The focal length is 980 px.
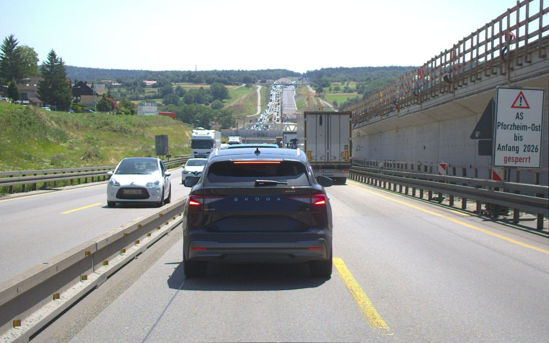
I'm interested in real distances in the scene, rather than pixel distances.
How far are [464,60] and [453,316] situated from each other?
34820mm

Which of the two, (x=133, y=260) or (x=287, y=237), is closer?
(x=287, y=237)

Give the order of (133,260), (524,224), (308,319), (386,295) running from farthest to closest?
(524,224)
(133,260)
(386,295)
(308,319)

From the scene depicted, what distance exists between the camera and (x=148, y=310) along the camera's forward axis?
946cm

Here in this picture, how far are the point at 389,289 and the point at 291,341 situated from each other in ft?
10.4

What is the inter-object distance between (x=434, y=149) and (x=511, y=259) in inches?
1732

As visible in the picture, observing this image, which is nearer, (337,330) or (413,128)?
(337,330)

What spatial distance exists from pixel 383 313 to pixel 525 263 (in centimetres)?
515

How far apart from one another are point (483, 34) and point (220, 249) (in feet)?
97.7

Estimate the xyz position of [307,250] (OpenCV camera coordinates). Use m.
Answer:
(0.39, 0.92, 10.93)

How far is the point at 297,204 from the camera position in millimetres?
10997

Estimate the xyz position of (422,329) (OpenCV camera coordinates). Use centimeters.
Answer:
(134, 143, 872)

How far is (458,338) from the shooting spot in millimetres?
8180

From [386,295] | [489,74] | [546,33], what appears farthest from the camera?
[489,74]

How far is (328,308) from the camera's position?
31.6ft

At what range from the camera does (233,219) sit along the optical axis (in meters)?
11.0

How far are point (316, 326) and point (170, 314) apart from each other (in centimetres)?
150

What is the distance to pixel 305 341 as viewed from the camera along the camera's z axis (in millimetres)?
7984

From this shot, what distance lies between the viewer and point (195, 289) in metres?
11.1

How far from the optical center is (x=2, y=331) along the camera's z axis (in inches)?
284

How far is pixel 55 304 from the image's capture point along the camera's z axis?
8.97 metres

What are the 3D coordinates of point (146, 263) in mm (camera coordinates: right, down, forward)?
(-1786, 1337, 13862)

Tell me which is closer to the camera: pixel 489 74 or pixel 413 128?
pixel 489 74
